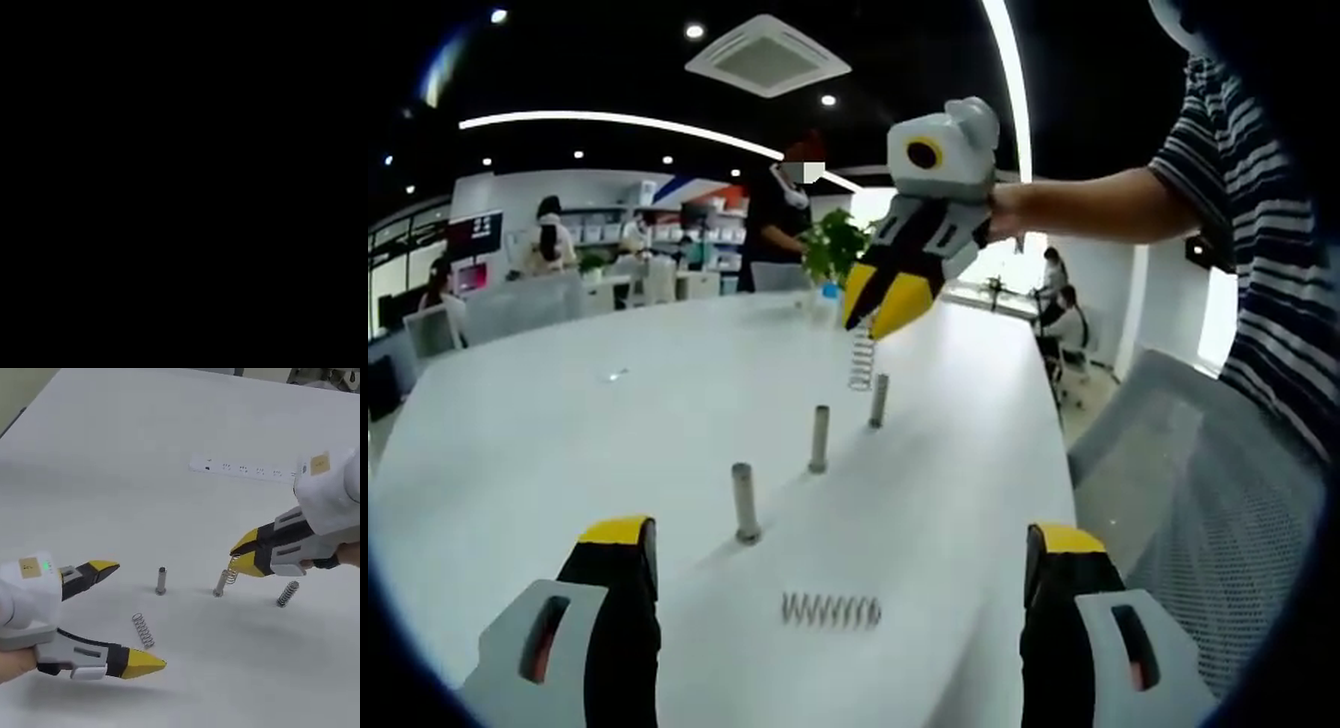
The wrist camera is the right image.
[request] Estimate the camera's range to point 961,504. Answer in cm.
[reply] 23 cm.
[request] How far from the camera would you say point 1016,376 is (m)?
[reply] 0.58 m.
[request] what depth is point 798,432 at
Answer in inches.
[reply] 12 in.
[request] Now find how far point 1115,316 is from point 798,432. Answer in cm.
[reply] 516 cm.
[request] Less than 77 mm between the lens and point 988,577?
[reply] No.
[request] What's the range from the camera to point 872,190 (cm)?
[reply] 508 cm.
